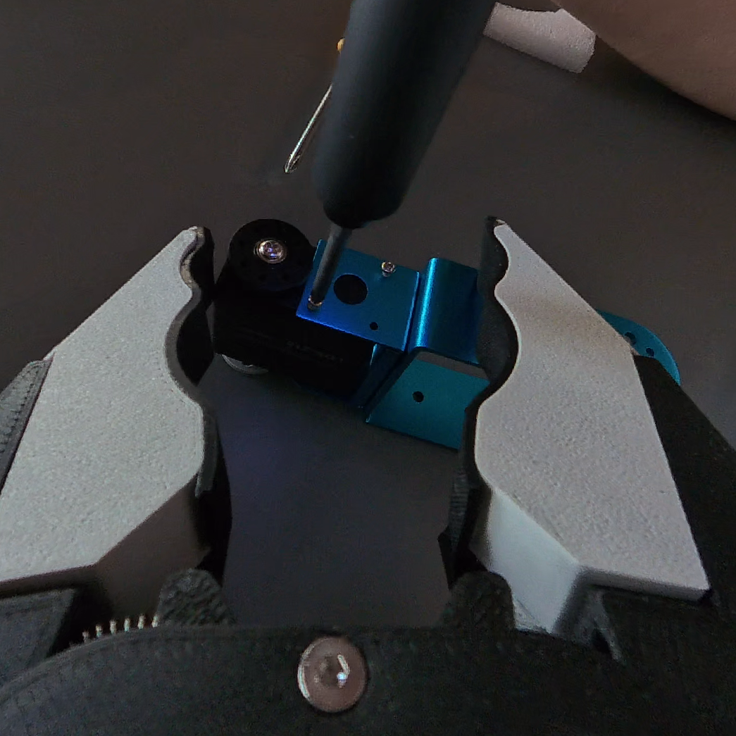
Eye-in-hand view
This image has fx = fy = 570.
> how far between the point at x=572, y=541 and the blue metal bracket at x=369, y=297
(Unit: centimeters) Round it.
8
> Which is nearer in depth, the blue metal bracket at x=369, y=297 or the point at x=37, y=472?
point at x=37, y=472
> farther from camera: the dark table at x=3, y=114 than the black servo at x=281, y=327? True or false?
True
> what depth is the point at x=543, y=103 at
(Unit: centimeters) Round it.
26
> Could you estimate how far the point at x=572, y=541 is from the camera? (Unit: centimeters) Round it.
7
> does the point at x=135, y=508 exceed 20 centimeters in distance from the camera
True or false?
False
